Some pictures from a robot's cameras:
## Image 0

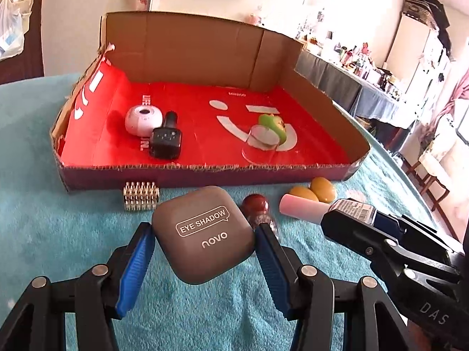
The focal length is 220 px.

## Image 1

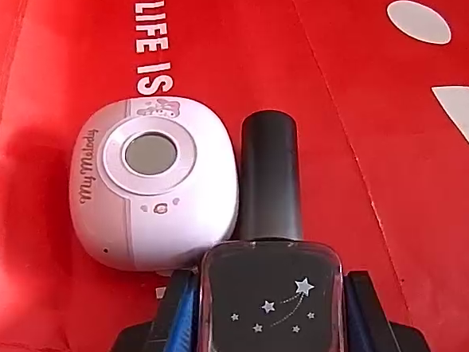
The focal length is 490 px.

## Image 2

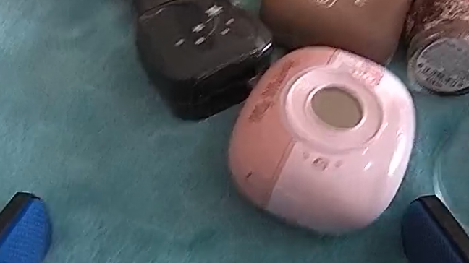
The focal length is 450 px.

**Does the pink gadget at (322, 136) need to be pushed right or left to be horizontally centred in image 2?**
left

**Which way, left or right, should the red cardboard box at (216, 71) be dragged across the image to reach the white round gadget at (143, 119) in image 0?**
left

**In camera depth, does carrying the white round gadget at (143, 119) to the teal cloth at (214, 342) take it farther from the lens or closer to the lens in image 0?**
closer

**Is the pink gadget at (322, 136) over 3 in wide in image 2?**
no

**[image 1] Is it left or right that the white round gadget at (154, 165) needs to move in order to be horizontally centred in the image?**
right

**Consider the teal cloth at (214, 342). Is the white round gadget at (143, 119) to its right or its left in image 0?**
left

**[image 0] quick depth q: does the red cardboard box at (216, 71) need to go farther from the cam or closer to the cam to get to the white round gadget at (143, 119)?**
closer

